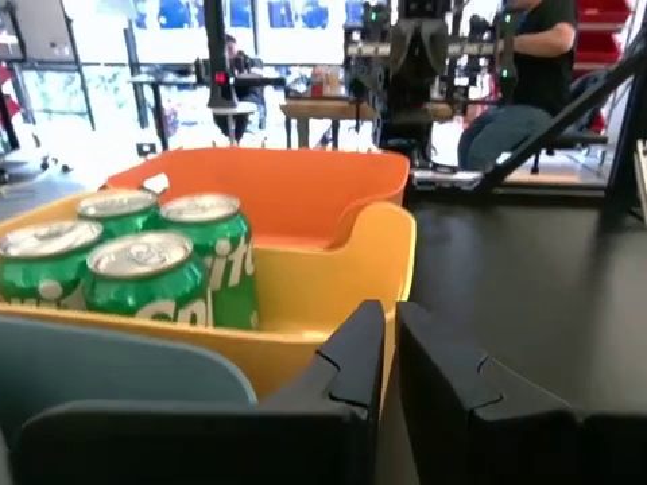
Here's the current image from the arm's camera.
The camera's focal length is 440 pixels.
**Question:** i need the depth for point (x=81, y=379)
**Answer:** ~19.7 centimeters

**Question:** By what amount is point (x=140, y=263) deeper than point (x=446, y=419)?
**Answer:** ~17.5 centimeters

**Question:** Farther one, point (x=581, y=399) or point (x=444, y=354)?
**Answer:** point (x=581, y=399)

**Question:** Calculate the distance from point (x=213, y=247) to point (x=581, y=399).
**Answer:** ~26.3 centimeters

**Question:** Point (x=213, y=247) is how far from the camera?
**Answer:** ~29.8 centimeters

**Question:** is point (x=325, y=299) closer than 77 centimeters to the camera
Answer yes or no.
**Answer:** yes

